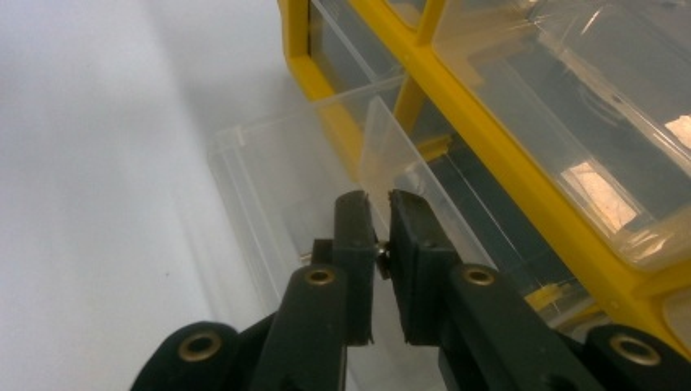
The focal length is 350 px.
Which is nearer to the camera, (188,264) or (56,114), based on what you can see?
(188,264)

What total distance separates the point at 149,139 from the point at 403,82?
0.196 m

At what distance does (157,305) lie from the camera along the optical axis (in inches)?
7.99

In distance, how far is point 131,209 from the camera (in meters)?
0.231

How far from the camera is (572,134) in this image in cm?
11.0

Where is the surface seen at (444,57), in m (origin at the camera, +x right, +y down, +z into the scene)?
(0.041, -0.057, 0.144)

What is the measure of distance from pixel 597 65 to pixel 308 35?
0.700 feet

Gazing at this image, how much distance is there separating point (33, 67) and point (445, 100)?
0.327 m

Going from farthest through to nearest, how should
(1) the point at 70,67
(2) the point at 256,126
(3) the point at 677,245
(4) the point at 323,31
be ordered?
(1) the point at 70,67, (4) the point at 323,31, (2) the point at 256,126, (3) the point at 677,245

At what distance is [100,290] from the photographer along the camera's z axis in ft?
0.669

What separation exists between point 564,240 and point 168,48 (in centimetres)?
32.9

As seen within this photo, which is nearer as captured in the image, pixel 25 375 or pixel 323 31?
pixel 25 375

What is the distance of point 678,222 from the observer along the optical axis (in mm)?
92

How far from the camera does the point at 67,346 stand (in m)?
0.188

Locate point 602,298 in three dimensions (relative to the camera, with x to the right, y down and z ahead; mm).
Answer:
(81, 32, 110)

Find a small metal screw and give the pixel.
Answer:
(380, 251)

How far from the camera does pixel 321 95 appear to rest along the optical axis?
0.266m

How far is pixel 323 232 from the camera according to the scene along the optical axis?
0.234m
